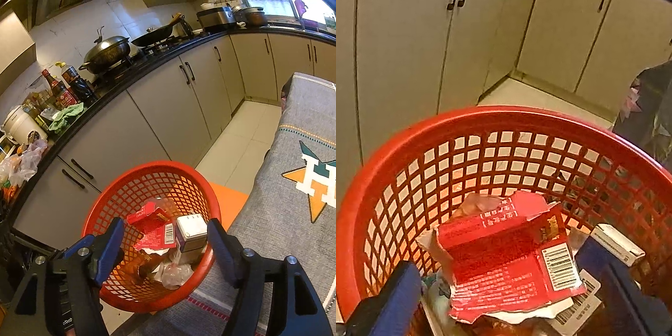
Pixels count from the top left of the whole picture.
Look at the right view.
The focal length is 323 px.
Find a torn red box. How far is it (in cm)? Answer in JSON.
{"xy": [507, 267], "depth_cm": 20.9}
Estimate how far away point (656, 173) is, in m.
0.202
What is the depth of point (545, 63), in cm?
162.9
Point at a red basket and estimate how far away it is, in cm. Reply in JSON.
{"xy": [408, 199], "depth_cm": 18.9}
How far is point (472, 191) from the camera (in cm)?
23.7
